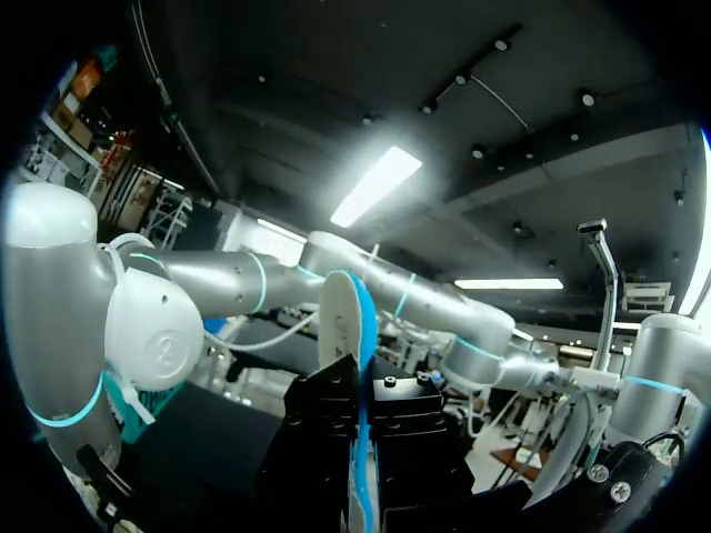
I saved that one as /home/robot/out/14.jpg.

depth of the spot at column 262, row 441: 0.5 meters
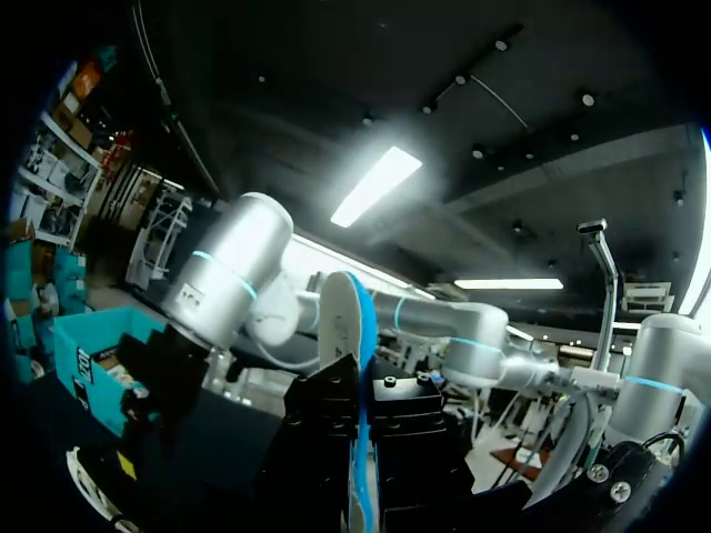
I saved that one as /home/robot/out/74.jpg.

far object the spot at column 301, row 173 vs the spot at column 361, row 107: the spot at column 301, row 173
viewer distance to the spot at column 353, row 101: 1.8 meters
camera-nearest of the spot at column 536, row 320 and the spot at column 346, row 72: the spot at column 346, row 72
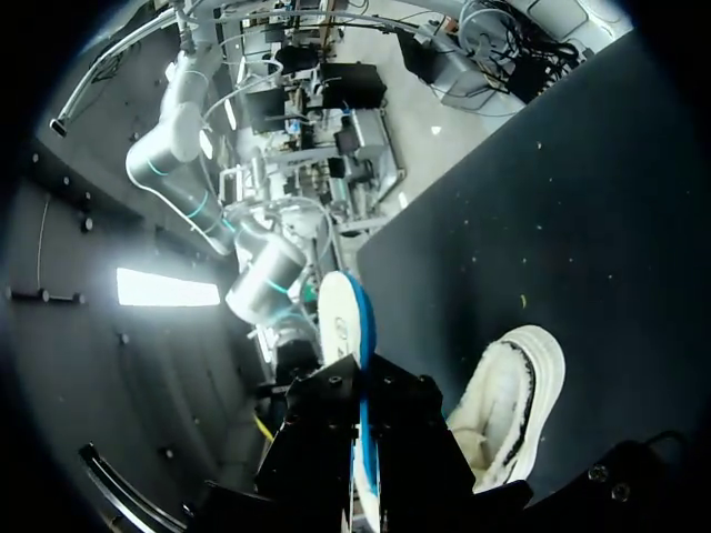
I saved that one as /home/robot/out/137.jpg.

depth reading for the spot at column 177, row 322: 2.4 meters
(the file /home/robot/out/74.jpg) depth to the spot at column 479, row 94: 1.3 meters
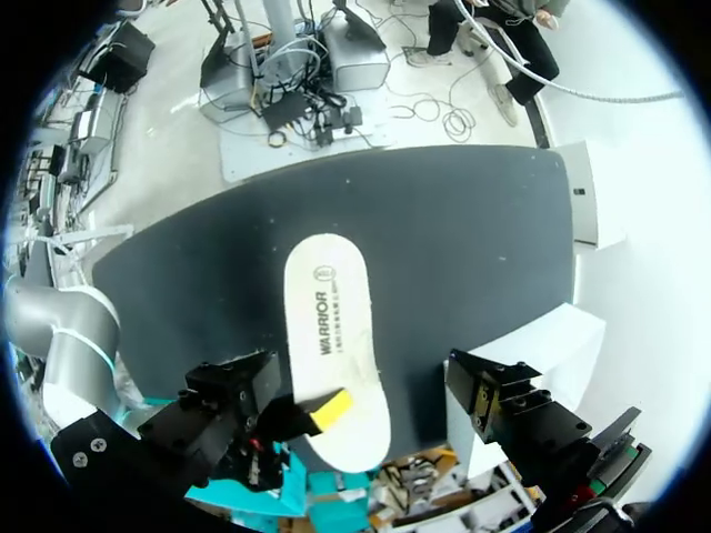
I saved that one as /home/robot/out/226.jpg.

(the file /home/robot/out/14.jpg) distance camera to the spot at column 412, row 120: 1.8 meters
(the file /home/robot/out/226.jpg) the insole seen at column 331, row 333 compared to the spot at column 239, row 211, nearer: the insole seen at column 331, row 333
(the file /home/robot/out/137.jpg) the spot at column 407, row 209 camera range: 0.4 meters
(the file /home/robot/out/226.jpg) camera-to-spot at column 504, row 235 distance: 0.4 meters
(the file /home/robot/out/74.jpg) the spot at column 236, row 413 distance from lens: 0.6 meters
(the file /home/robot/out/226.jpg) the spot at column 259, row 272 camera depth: 0.3 meters
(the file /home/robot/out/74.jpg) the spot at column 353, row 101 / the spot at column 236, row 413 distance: 2.4 meters
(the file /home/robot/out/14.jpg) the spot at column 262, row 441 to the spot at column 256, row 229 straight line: 4.6 meters
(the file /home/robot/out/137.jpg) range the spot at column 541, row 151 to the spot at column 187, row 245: 3.9 meters
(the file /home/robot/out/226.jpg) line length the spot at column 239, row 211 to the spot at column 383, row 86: 1.1 meters
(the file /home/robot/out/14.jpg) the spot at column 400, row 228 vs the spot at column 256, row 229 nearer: the spot at column 400, row 228
